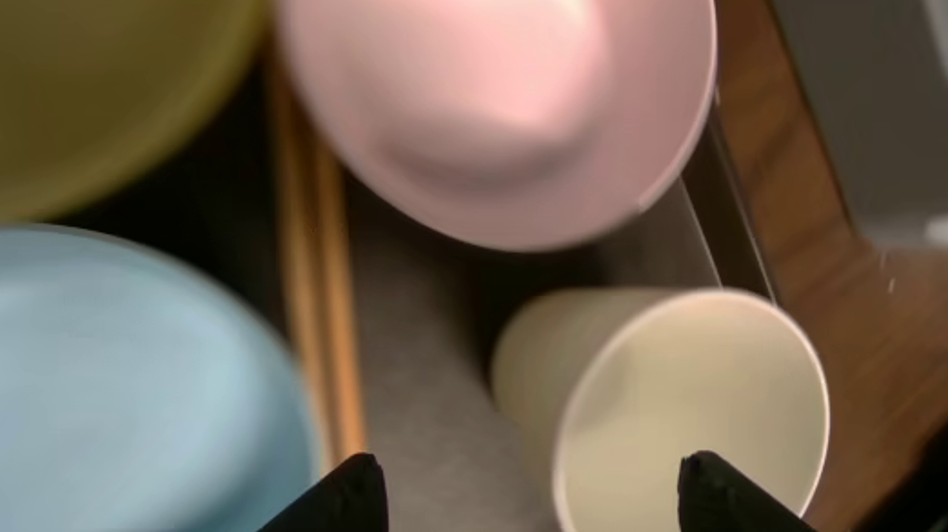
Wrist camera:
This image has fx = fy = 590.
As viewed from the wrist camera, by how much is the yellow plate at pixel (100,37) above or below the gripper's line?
Shift 0.060 meters up to line up.
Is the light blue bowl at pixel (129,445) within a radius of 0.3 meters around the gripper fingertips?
Yes.
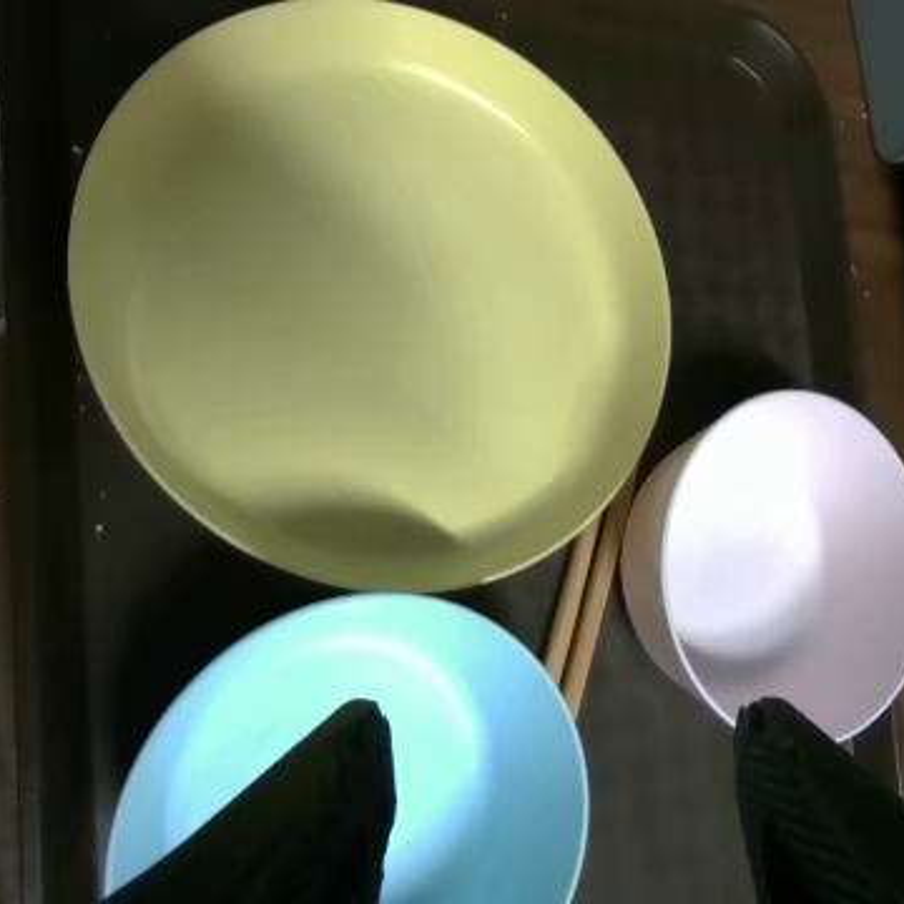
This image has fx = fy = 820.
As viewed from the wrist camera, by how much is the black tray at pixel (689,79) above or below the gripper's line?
Shift 0.063 meters up to line up.
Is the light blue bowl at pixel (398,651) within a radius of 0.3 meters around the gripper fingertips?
Yes.
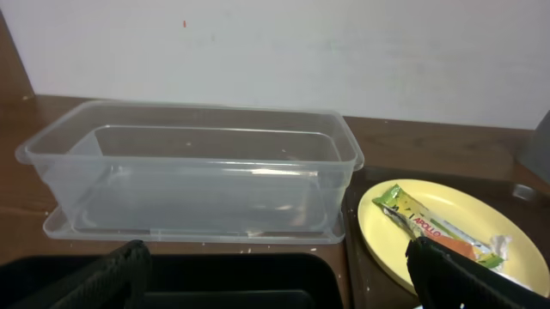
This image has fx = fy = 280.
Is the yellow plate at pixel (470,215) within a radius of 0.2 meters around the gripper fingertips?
No.
